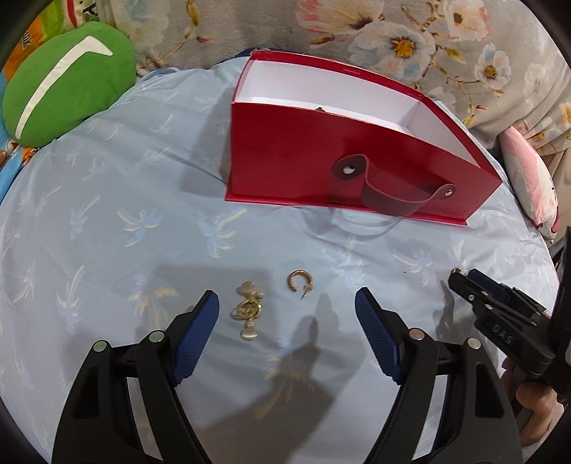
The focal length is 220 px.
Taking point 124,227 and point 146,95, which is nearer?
point 124,227

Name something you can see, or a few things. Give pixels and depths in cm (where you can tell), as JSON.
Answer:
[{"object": "red open box", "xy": [303, 157], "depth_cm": 16.1}, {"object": "floral blanket", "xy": [393, 36]}, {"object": "gold hoop earring", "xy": [300, 282]}, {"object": "pink pillow", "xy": [532, 186]}, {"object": "green cushion", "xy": [64, 82]}, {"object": "sheet", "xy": [107, 214], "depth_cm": 16.1}]

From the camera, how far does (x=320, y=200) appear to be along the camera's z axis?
205mm

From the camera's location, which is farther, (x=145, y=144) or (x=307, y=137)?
(x=145, y=144)

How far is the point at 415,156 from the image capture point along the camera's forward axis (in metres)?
0.156

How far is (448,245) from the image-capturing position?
209mm

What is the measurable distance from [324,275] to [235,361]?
92mm

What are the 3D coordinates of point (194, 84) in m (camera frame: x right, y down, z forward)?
(-0.170, -0.274, 0.316)

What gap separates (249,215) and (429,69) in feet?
2.008

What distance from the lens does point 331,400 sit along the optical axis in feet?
0.366

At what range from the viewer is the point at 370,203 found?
6.46 inches

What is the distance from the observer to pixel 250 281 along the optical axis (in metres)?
0.149

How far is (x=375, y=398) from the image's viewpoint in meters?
0.114

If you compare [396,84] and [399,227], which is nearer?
[399,227]

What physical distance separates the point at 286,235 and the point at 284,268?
0.030m

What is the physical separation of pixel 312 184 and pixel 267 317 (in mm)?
114

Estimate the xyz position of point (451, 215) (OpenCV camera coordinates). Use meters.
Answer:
(0.220, -0.022, 0.230)

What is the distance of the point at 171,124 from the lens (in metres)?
0.253
